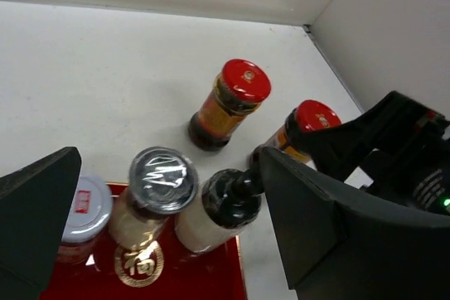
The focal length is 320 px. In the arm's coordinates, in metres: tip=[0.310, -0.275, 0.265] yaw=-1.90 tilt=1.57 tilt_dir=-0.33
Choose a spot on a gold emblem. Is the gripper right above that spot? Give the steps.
Gold emblem: pixel (139, 263)
Where the gripper would land: (90, 278)
Gap right in the image ≈ 0.050 m
Gap up in the image ≈ 0.019 m
Image right, in the arm's axes = (cos(yaw), sin(yaw)) = (cos(-1.90), sin(-1.90)) = (-0.323, -0.946)
Image up, in the arm's axes = (-sin(yaw), cos(yaw)) = (0.946, -0.323)
Move = gap right × image right + gap up × image up = 0.050 × (-0.323, -0.946) + 0.019 × (0.946, -0.323) = (0.002, -0.053) m
Target = tip + move = (0.310, -0.275) + (0.002, -0.053) = (0.312, -0.328) m
Distance to move = √(0.002² + (-0.053)²) = 0.053 m
Lined up (within 0.02 m)? 0.053 ≥ 0.02, so no
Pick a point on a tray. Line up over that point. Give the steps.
Tray: pixel (193, 290)
Where the gripper would land: (90, 278)
Gap right in the image ≈ 0.114 m
Gap up in the image ≈ -0.003 m
Image right, in the arm's axes = (cos(yaw), sin(yaw)) = (cos(-1.90), sin(-1.90)) = (-0.323, -0.946)
Image up, in the arm's axes = (-sin(yaw), cos(yaw)) = (0.946, -0.323)
Move = gap right × image right + gap up × image up = 0.114 × (-0.323, -0.946) + (-0.003) × (0.946, -0.323) = (-0.040, -0.107) m
Target = tip + move = (0.310, -0.275) + (-0.040, -0.107) = (0.270, -0.382) m
Distance to move = √((-0.040)² + (-0.107)²) = 0.114 m
Lined up already (within 0.02 m)? 0.114 ≥ 0.02, so no
